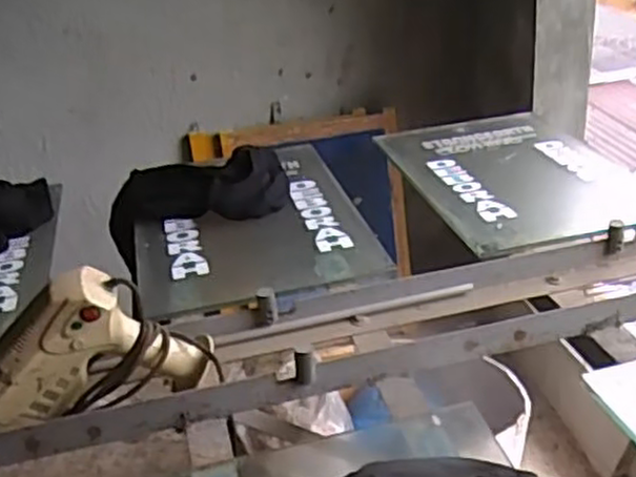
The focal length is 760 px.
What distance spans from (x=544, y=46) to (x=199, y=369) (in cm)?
151.0

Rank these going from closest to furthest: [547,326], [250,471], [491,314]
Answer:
[250,471] < [547,326] < [491,314]

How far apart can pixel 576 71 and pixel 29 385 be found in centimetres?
170.9

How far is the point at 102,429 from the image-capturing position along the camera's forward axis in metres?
0.96

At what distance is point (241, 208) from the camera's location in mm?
1504

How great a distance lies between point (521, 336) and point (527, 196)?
49.3cm

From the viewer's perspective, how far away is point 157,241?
1481 mm

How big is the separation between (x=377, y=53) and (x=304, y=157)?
90.3cm

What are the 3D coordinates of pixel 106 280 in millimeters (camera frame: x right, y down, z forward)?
(-265, 52, 960)

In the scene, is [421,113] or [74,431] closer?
[74,431]

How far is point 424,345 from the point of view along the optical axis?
102.7cm

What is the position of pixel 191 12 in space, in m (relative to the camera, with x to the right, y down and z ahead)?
(-0.408, -0.734, 2.474)

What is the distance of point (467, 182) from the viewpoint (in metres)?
1.59

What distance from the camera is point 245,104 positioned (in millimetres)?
2622

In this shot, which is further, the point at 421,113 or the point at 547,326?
the point at 421,113

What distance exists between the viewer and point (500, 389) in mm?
1858

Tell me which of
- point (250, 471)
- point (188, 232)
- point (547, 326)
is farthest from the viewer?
point (188, 232)

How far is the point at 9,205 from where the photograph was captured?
152.1cm

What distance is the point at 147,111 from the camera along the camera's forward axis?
8.526ft

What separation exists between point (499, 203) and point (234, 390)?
28.45 inches

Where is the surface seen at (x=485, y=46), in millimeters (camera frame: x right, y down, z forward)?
(528, -606, 2385)

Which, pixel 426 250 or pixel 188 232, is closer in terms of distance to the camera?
pixel 188 232

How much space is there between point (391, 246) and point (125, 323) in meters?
1.84
